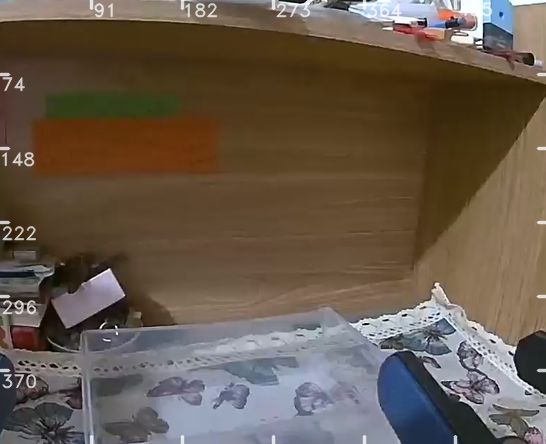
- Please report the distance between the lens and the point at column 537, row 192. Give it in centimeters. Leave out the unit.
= 43.2
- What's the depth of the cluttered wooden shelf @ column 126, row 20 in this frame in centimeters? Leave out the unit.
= 23.5
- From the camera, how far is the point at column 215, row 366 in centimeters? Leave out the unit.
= 45.2
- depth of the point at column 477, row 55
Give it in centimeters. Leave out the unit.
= 34.3
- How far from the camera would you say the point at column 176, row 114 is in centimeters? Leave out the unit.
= 46.6
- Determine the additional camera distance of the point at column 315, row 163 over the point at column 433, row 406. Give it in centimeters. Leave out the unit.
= 46.5
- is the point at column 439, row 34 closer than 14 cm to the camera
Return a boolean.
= False
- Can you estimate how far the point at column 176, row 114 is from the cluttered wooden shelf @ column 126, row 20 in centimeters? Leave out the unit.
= 23.2
